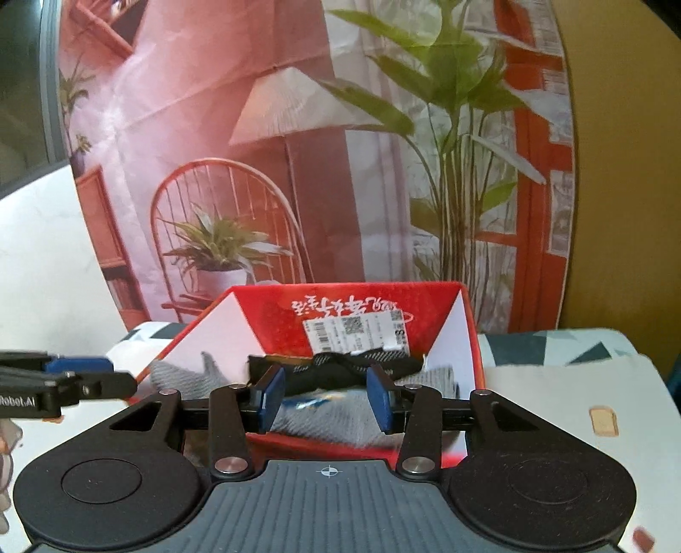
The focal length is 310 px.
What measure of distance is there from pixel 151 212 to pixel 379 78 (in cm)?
60.7

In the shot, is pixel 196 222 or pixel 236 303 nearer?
pixel 236 303

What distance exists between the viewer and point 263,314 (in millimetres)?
440

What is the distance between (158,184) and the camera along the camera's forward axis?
649 millimetres

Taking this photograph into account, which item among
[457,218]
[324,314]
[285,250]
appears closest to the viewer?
[324,314]

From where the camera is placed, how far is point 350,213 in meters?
0.560

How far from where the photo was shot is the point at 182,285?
78.1cm

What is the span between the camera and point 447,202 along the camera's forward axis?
1.619 feet

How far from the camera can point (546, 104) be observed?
0.346 metres

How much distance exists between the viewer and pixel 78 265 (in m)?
0.960

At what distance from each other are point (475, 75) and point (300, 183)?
366mm

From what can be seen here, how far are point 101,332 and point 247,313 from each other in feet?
3.392

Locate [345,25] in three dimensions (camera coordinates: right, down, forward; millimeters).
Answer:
(34, -451, 384)

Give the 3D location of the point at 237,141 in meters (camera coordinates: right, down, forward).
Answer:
(-0.169, -0.300, 0.548)

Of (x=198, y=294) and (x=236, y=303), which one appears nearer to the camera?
(x=236, y=303)

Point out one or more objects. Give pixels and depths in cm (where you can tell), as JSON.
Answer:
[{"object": "black glove", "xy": [341, 371]}, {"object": "red box", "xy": [464, 340], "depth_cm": 27.5}, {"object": "shipping label", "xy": [353, 332], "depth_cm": 40.7}]

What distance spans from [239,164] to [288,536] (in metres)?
0.631

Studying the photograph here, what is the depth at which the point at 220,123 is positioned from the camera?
0.536 meters
